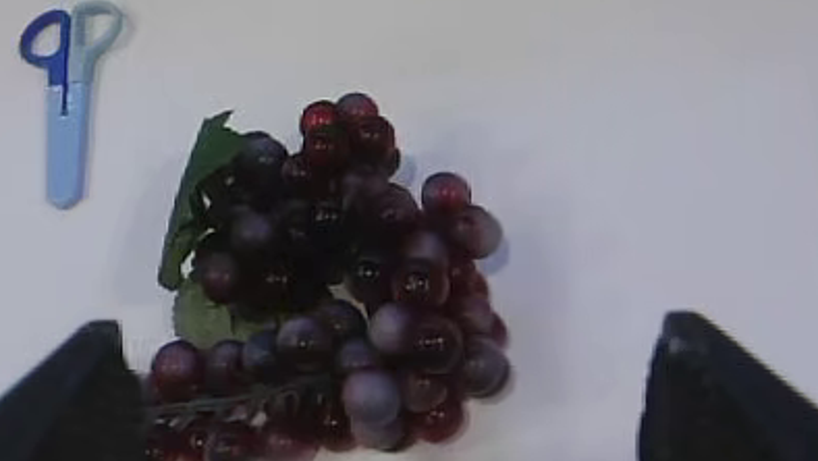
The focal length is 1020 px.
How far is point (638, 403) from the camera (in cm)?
35.6
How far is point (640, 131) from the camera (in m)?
0.427
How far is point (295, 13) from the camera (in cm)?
50.2
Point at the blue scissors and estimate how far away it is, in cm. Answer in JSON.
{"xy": [77, 55], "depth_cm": 49.8}
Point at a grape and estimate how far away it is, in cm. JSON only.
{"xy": [474, 231], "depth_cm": 35.4}
